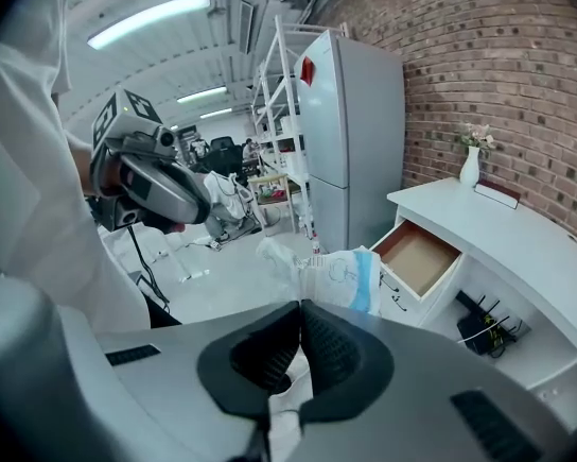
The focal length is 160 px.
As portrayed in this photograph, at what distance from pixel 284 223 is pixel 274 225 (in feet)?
0.515

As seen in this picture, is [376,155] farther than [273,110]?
No

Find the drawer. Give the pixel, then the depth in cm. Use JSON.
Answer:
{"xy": [419, 257], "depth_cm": 62.6}

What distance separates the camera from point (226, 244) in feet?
6.775

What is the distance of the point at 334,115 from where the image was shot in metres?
0.769

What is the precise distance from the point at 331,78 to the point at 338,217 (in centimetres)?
92.1

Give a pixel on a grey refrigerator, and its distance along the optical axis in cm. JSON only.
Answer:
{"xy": [350, 140], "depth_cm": 83.0}

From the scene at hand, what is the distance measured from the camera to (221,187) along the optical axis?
1.856m

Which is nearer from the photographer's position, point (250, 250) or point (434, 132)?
point (434, 132)

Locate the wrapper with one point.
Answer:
[334,276]

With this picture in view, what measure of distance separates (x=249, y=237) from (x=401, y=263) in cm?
182.4

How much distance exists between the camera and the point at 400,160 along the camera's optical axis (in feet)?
3.395

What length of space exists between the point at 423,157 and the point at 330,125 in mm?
791

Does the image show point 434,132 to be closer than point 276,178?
Yes

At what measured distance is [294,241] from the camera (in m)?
1.920

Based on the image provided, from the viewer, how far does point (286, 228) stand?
218.8cm

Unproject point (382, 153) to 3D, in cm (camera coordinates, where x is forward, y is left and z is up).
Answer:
(94.5, -66.1, 54.1)

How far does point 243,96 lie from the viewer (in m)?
5.171

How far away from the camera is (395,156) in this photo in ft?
3.273

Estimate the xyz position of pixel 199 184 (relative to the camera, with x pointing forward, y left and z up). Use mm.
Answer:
(178, 109, 55)
